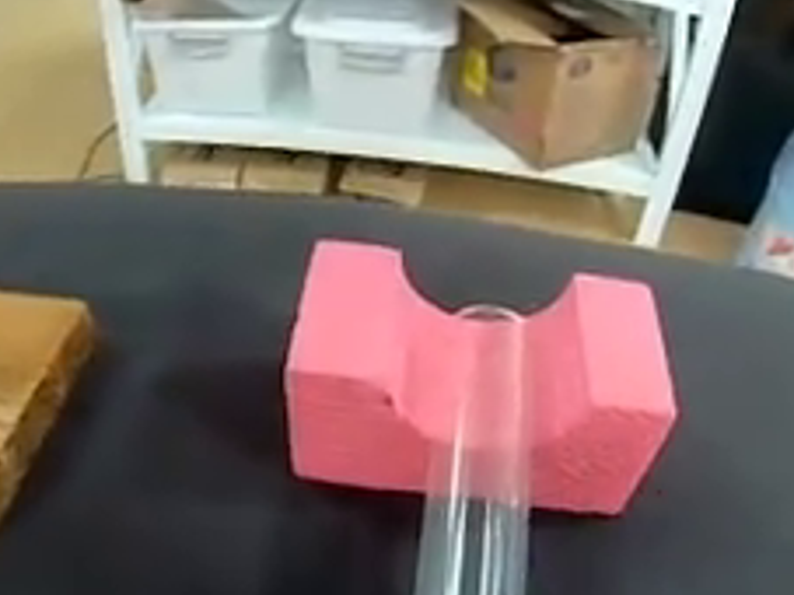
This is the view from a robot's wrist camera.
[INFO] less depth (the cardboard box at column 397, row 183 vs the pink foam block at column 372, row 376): pink foam block
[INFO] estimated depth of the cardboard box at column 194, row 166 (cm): 152.2
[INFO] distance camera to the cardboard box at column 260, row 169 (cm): 152.5
